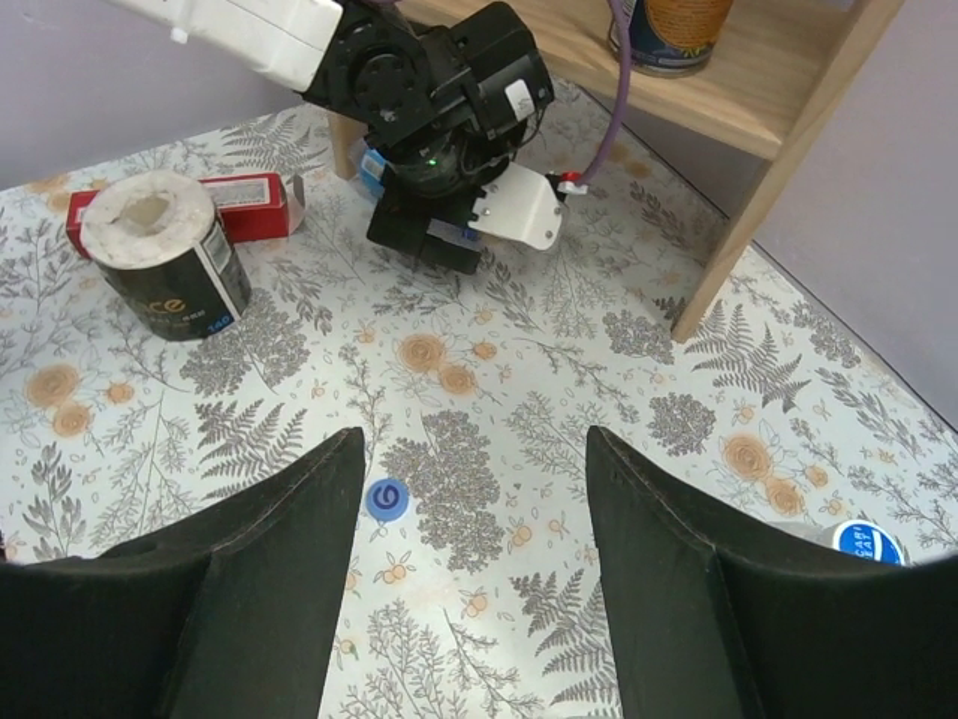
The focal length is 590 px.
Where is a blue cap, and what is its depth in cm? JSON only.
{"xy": [386, 498], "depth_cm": 43.7}
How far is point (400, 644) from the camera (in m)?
0.39
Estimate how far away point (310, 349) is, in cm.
51.2
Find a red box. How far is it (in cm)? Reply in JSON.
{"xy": [261, 208], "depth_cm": 54.7}
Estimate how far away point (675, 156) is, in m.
0.69
